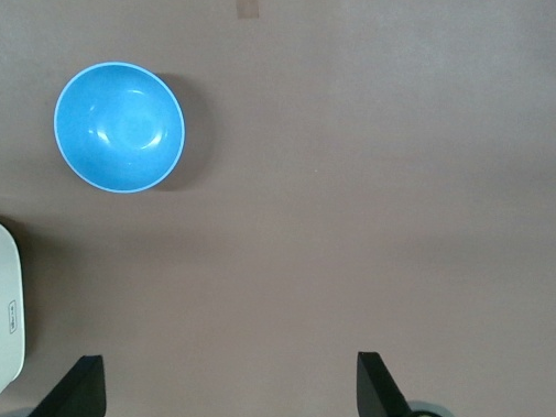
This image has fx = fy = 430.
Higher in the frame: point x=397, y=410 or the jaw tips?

In the frame, the jaw tips appear higher than point x=397, y=410.

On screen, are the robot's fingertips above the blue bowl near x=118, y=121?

No.

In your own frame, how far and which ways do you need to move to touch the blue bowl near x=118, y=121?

It needs 0.151 m left, 0.123 m up and 0.330 m forward.

